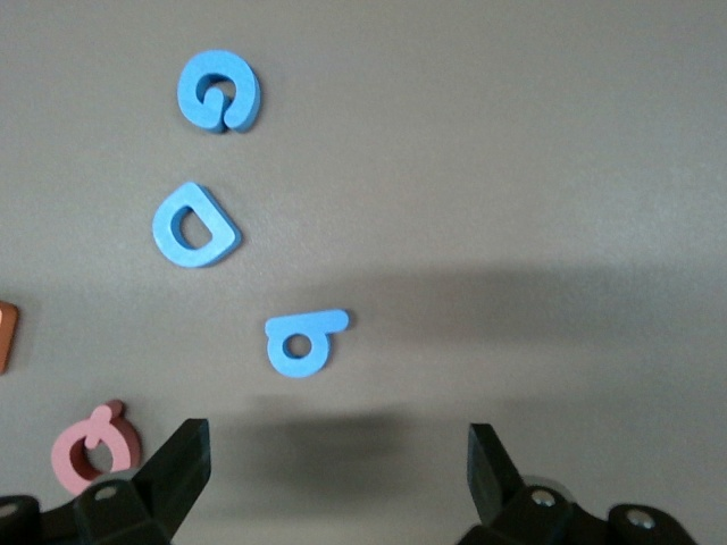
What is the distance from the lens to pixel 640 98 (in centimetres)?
17.6

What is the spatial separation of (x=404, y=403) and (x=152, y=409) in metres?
0.106

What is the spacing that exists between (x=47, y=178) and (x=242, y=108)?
90 mm

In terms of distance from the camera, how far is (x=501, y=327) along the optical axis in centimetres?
18.0

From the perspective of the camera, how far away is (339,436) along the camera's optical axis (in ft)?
0.598

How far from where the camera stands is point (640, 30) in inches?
6.93

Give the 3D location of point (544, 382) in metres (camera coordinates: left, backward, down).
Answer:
(-0.073, -0.180, 0.043)

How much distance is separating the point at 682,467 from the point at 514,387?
0.250 ft

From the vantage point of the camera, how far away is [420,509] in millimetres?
182

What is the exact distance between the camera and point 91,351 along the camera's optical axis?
18.5cm

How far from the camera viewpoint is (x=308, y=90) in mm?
180

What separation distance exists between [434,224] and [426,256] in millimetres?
13

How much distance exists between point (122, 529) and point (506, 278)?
14.9 cm

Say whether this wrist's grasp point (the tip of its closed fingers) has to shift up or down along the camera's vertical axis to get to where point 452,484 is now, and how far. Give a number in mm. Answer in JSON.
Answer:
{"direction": "down", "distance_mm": 23}

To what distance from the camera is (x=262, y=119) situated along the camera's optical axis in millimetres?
181

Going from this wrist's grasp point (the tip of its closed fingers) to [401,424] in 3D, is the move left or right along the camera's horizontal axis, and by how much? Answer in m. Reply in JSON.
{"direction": "right", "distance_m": 0.025}

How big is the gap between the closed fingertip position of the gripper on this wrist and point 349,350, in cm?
3.7

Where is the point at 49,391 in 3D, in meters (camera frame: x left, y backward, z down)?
(0.135, -0.185, 0.048)

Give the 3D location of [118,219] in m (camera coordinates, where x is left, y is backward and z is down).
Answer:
(0.104, -0.183, -0.024)

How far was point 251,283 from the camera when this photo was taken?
18.2 centimetres

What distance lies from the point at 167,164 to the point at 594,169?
17.6 centimetres

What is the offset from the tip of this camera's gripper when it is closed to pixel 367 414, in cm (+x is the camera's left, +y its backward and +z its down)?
(-1.1, -1.8, -0.5)
